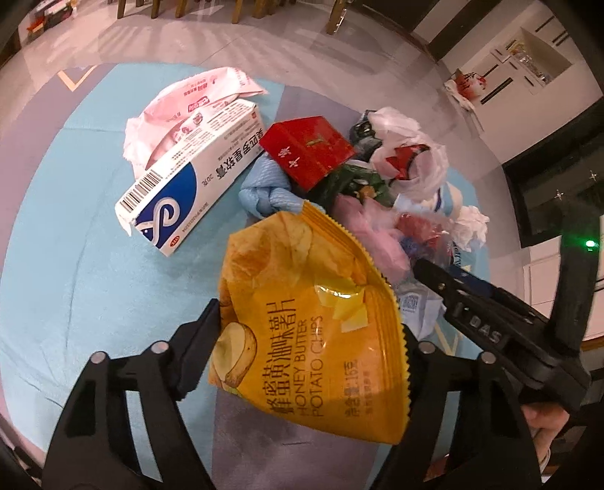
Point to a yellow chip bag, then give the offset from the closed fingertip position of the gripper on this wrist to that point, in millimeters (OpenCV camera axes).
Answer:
(306,308), offset (6, -9, -41)

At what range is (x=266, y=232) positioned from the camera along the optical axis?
0.10 meters

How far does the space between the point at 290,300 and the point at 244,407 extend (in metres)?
0.12

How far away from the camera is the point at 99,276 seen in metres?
0.13

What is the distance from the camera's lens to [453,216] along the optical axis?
23.0cm

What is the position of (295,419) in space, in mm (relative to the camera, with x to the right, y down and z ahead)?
(1, 67, 70)

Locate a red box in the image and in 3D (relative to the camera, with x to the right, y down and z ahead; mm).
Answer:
(310, 150), at (13, -69, 161)

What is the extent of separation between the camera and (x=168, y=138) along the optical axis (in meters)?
0.14

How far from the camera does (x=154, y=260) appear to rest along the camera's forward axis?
0.15m

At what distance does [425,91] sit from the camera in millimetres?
1188

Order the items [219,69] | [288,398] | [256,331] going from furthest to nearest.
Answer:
[219,69], [256,331], [288,398]

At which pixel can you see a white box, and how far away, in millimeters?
(188, 177), 138 millimeters

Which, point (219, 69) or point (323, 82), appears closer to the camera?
point (219, 69)

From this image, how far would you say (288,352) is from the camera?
0.08m

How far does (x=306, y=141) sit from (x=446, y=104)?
194.2 cm

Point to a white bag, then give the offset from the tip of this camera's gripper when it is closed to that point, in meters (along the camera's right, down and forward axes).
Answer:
(411,158), offset (0.091, -0.100, 0.022)

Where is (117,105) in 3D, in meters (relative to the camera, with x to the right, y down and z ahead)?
(-0.194, -0.153, 0.167)

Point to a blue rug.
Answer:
(75, 264)

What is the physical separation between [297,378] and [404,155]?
165 mm

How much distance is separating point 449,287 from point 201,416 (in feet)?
0.67

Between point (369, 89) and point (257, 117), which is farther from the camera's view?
point (369, 89)

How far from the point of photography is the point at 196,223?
17.0cm
